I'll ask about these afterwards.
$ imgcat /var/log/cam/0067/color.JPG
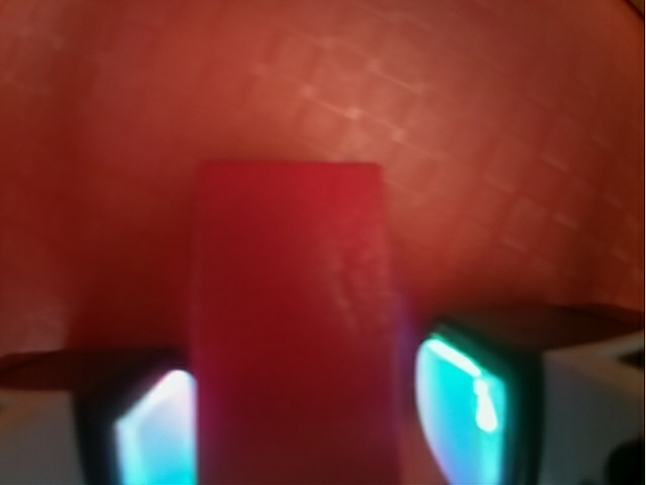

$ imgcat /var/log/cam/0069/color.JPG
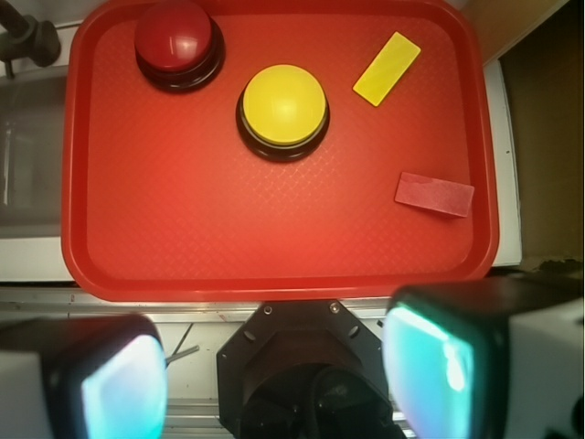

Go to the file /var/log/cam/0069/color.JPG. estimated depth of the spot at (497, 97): 30.7 centimetres
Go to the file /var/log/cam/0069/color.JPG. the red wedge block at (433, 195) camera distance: 28.0 centimetres
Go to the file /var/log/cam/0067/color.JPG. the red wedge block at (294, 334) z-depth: 5.2 centimetres
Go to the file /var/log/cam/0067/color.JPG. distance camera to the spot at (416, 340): 6.8 centimetres
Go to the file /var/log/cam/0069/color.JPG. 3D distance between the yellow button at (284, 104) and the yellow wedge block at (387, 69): 11.4 centimetres
